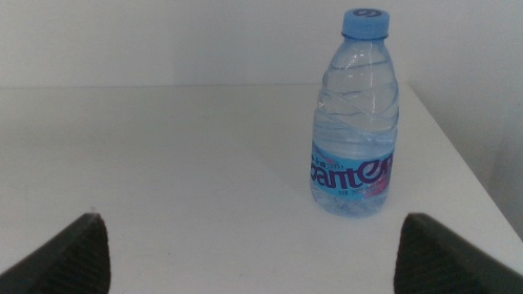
Would it be a mistake to say the blue cap at 367,21 is smaller than the bottle at 355,131?
a: yes
b: no
Answer: b
Which of the bottle at 355,131 or the blue cap at 367,21 has the larger y coordinate if y increases upward in the image?
a: the blue cap
b: the bottle
Answer: a
A case fits the bottle at 355,131 snugly. Would there be room to spare if the blue cap at 367,21 were put in it instead?
a: no
b: yes
Answer: b
